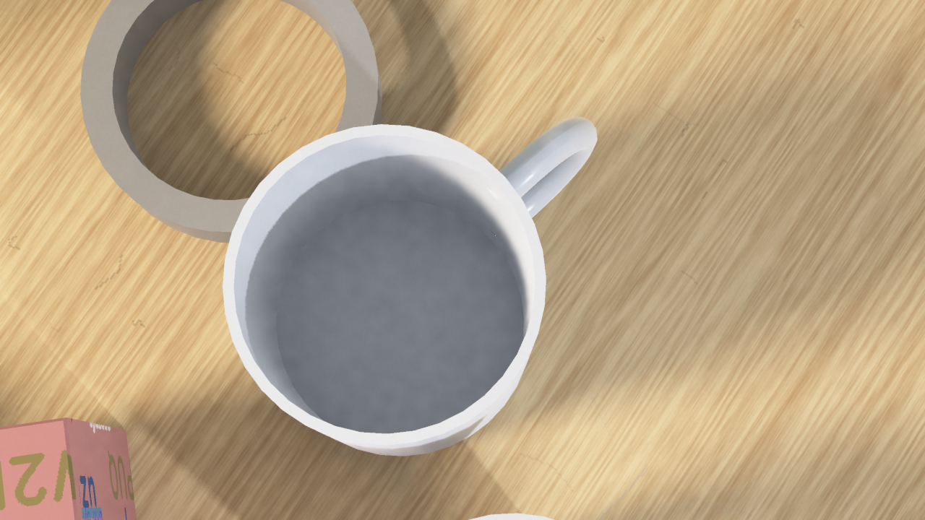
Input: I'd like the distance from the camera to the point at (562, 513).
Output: 56.4 centimetres
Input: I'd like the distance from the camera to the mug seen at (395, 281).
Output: 57.1 centimetres
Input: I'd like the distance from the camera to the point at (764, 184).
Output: 57.9 centimetres
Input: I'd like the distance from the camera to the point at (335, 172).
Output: 50.8 centimetres
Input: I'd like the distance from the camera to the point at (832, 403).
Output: 56.8 centimetres
